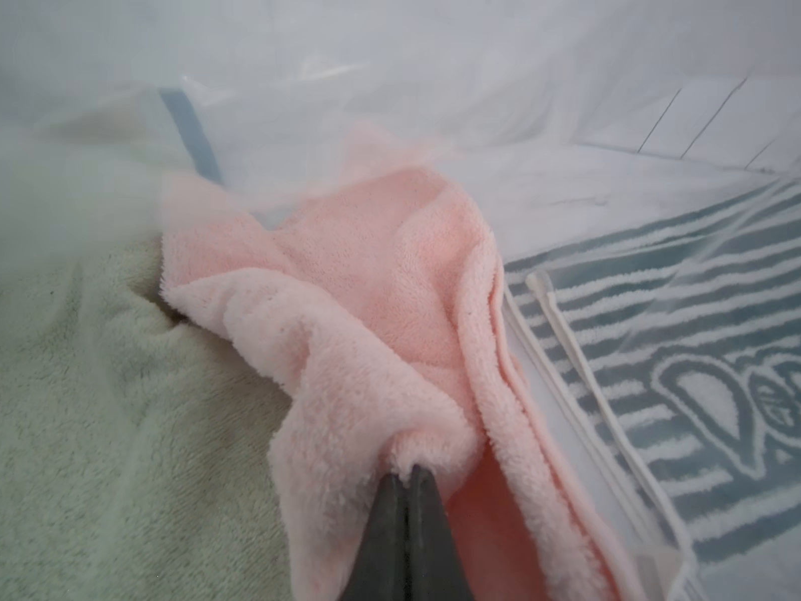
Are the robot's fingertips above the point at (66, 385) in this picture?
no
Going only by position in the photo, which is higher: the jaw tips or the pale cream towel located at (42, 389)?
the pale cream towel located at (42, 389)
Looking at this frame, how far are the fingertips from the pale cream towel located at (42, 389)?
19 cm
